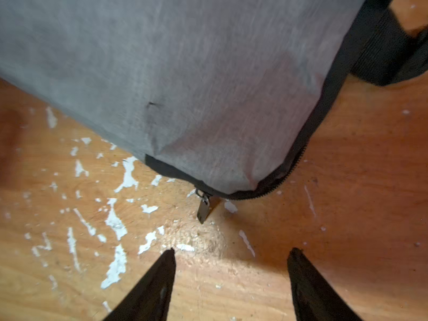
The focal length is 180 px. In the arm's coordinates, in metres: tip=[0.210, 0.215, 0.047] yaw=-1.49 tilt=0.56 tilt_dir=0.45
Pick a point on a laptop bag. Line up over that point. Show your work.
Laptop bag: pixel (203, 84)
Going straight down, the gripper lands at: (245, 237)
Gap right in the picture ≈ -0.015 m
Gap up in the picture ≈ 0.086 m
Picture right, in the arm's axes = (cos(yaw), sin(yaw)) = (cos(-1.49), sin(-1.49)) = (0.081, -0.997)
Picture up, in the arm's axes = (-sin(yaw), cos(yaw)) = (0.997, 0.081)
Move = gap right × picture right + gap up × picture up = -0.015 × (0.081, -0.997) + 0.086 × (0.997, 0.081) = (0.085, 0.022) m
New position = tip + move = (0.210, 0.215) + (0.085, 0.022) = (0.295, 0.237) m
Length of the move = √(0.085² + 0.022²) = 0.088 m
Lined up before moving (within 0.02 m)? 0.088 ≥ 0.02, so no
